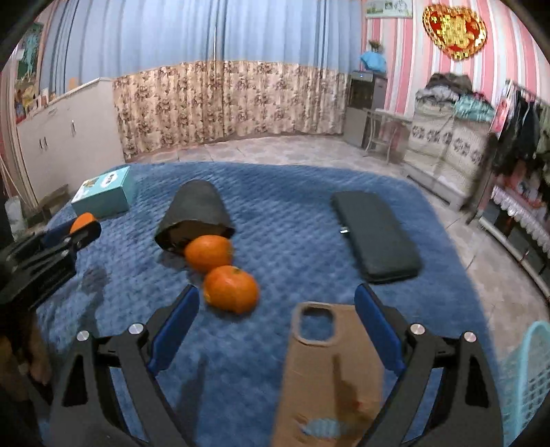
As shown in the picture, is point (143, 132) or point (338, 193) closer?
point (338, 193)

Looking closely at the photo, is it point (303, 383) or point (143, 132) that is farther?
point (143, 132)

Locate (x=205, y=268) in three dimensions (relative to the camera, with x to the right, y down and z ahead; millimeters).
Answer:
(-65, 39, 185)

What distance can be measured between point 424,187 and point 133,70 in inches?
120.97

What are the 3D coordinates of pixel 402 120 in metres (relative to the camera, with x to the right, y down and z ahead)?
(1.374, -1.148, 1.804)

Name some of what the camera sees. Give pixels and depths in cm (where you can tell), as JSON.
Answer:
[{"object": "tipped dark pot", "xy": [196, 213], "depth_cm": 19.9}, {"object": "teal mesh basket", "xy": [526, 374]}, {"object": "long black case", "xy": [374, 238], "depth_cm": 23.1}, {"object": "lid", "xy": [82, 222]}, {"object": "brown phone case", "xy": [330, 370], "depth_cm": 12.4}]

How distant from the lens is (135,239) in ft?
0.76

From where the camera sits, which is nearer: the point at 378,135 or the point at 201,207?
the point at 201,207

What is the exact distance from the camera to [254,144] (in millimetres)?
2198

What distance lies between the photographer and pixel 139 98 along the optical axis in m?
1.52

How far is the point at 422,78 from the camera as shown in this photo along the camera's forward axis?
1.53 metres

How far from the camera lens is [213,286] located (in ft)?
0.54

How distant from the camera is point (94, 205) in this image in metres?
0.24

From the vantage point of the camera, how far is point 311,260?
0.22 m

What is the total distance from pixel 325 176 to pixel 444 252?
0.24m

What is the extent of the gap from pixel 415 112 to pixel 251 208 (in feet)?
6.83

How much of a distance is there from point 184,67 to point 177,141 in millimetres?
828

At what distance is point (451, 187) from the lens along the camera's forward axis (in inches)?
53.51
